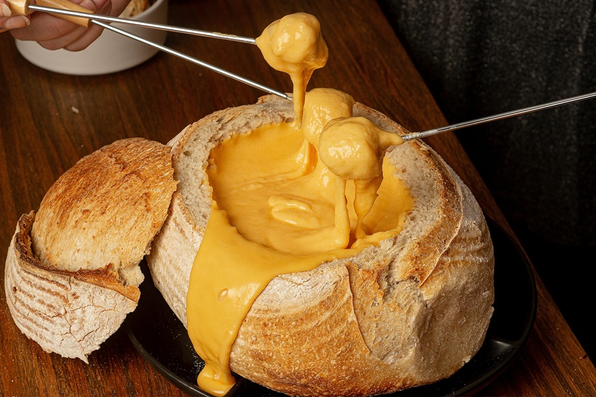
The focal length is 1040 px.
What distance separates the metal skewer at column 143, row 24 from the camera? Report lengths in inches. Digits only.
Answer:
28.1
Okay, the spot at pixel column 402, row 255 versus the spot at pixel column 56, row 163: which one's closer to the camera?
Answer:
spot at pixel column 402, row 255
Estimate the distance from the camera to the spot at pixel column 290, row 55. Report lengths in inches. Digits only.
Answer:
25.8
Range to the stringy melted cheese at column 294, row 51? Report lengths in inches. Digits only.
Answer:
25.7
